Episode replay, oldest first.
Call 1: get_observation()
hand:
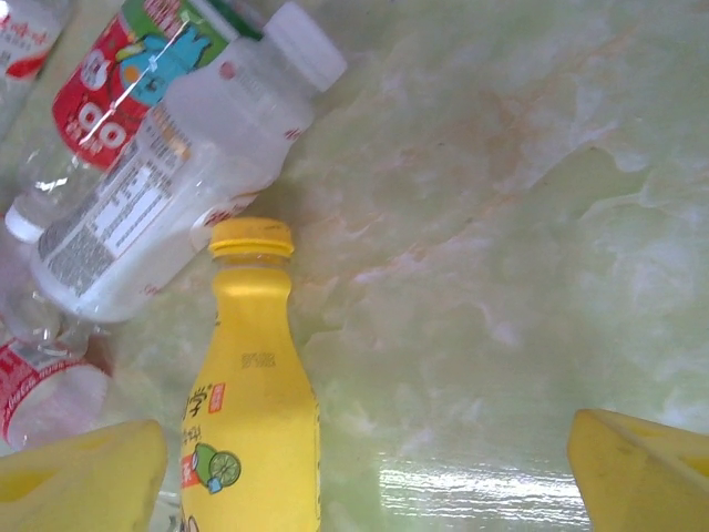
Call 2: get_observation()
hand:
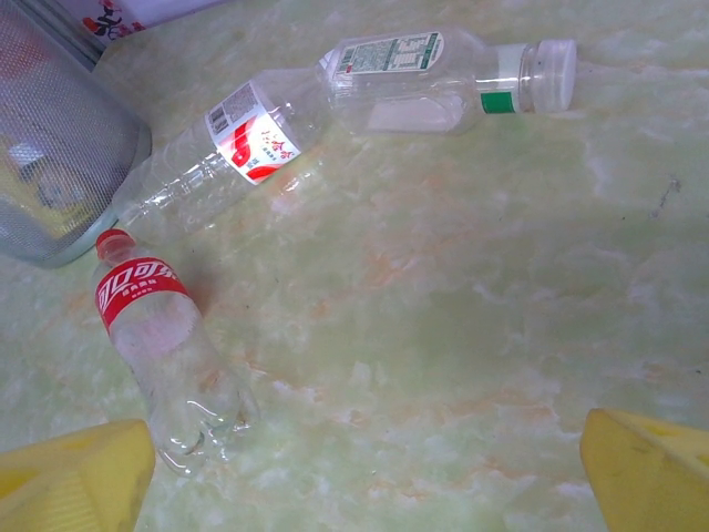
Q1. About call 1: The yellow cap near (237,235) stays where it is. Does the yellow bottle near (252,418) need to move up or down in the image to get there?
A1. Up

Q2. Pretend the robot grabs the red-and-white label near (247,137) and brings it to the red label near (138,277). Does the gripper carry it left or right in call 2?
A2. Left

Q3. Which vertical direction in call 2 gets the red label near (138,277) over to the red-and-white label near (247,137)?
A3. Up

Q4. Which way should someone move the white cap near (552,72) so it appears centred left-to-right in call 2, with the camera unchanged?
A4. Left

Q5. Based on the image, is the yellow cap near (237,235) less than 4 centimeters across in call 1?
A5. Yep

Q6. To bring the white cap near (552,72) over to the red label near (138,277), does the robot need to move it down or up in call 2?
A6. Down

